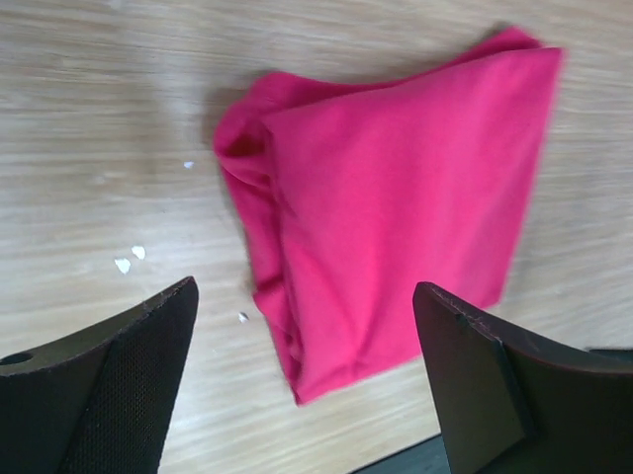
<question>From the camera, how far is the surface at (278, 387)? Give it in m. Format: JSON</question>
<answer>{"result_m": 0.284}</answer>
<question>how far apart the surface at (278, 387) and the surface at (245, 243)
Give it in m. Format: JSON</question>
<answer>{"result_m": 0.123}</answer>
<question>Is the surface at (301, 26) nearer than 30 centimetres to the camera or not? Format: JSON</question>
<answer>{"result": true}</answer>
